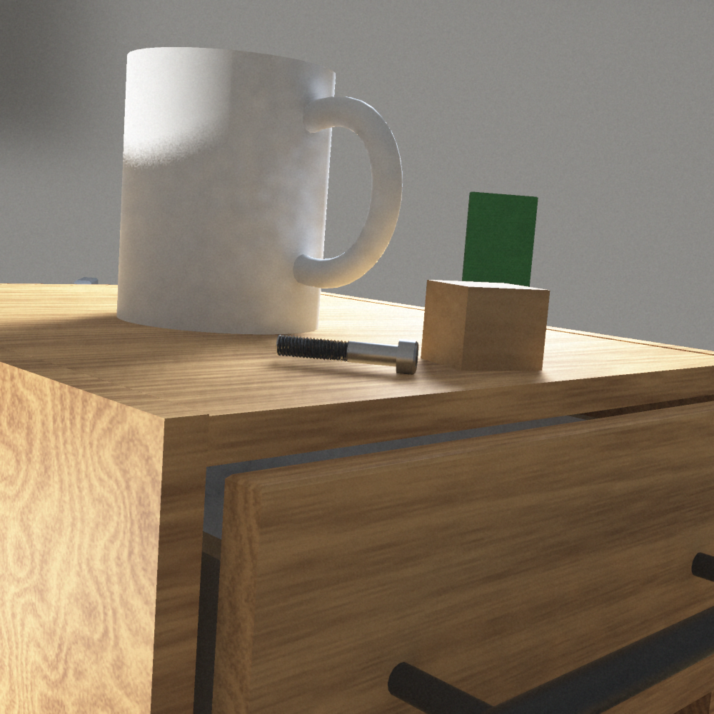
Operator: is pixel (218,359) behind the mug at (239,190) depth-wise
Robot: No.
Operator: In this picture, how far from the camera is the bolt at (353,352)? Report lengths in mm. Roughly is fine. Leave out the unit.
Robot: 267
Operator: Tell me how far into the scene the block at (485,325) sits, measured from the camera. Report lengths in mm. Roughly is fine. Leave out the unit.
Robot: 284
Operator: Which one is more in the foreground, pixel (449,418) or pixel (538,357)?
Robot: pixel (449,418)
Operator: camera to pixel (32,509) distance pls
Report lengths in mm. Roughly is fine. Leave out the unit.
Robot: 228
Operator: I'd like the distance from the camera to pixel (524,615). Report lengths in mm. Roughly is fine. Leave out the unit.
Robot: 261
